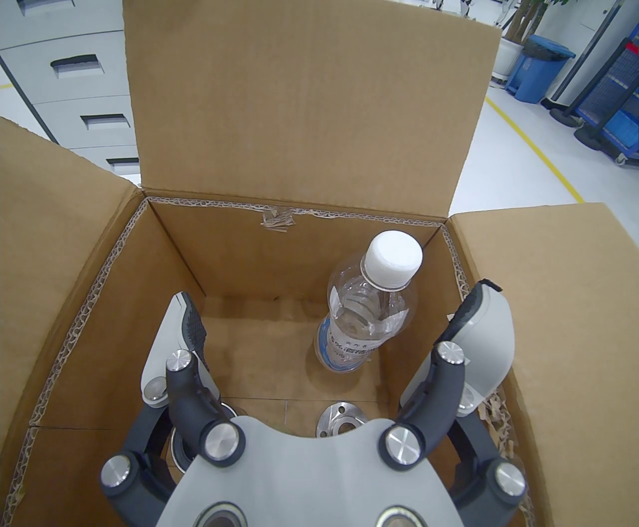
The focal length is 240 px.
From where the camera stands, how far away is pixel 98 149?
0.62m

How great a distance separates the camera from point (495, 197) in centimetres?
145.7

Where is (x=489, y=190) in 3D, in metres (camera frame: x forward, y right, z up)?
(1.493, 1.151, 0.522)

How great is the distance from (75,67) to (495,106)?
316.0 centimetres

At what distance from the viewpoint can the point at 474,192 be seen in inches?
57.52

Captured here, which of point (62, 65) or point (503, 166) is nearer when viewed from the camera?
point (62, 65)

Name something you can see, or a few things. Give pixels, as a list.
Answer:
- upright clear water bottle [367, 319]
- metal flange [335, 417]

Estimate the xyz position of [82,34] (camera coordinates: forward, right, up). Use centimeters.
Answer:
(41.4, -45.0, 47.8)

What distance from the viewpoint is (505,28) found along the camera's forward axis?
2142 millimetres

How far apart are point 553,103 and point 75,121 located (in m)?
3.97

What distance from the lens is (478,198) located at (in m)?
1.43

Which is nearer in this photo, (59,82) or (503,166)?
(59,82)

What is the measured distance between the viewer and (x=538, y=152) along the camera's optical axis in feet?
6.07

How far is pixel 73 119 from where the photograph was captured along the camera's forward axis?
547 mm

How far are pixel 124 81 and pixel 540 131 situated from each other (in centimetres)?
316.5

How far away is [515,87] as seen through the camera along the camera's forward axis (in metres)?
2.35

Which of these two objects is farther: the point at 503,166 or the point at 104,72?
the point at 503,166

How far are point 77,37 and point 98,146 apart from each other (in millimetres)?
259
